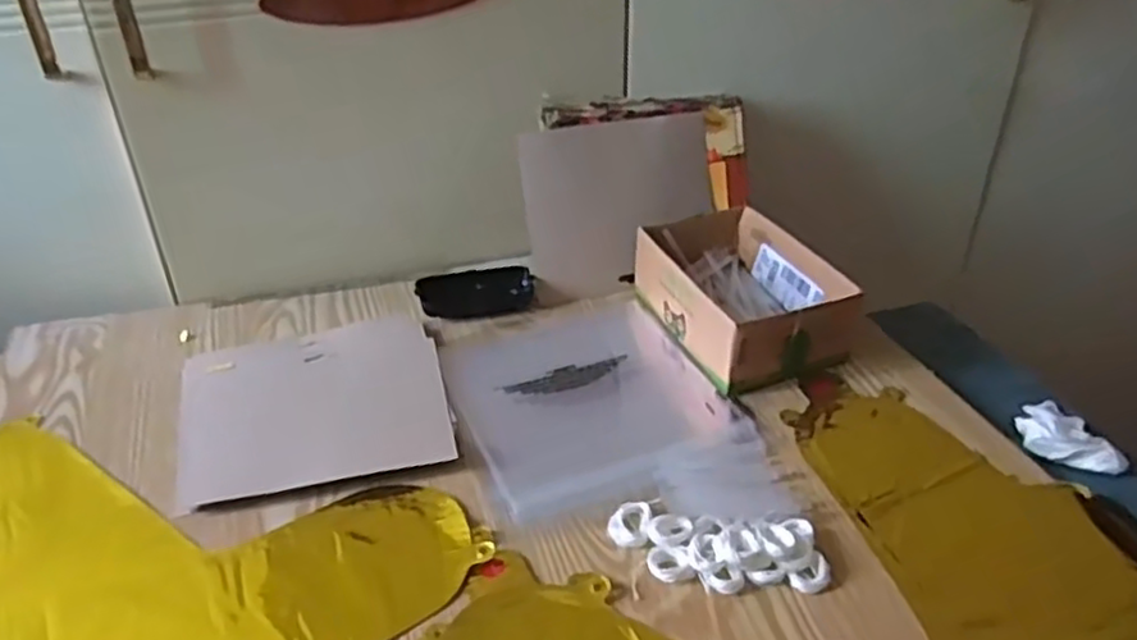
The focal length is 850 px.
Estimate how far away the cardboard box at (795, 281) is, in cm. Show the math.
Edges: (636, 292), (862, 292)
Real size ≈ 20.2 cm
Size in pixels = 862 - 636 = 226 px
Depth = focal length * real size / size in pixels = 850 * 20.2 / 226 = 76.0 cm
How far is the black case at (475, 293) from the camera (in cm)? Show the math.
Edges: (418, 299), (535, 288)
Real size ≈ 11.2 cm
Size in pixels = sqrt((535 - 418)^2 + (299 - 288)^2) = 118 px
Depth = focal length * real size / size in pixels = 850 * 11.2 / 118 = 80.7 cm
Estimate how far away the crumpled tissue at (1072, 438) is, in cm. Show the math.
Edges: (1022, 407), (1127, 471)
Real size ≈ 9.4 cm
Size in pixels = sqrt((1127 - 1022)^2 + (471 - 407)^2) = 123 px
Depth = focal length * real size / size in pixels = 850 * 9.4 / 123 = 65.0 cm
